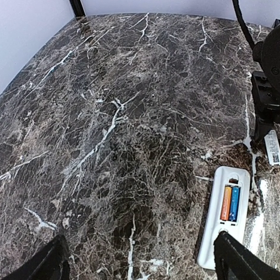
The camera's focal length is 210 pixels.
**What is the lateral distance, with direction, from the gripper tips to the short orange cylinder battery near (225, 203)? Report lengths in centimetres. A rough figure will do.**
right: 10

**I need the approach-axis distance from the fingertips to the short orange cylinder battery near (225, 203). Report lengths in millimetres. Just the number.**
110

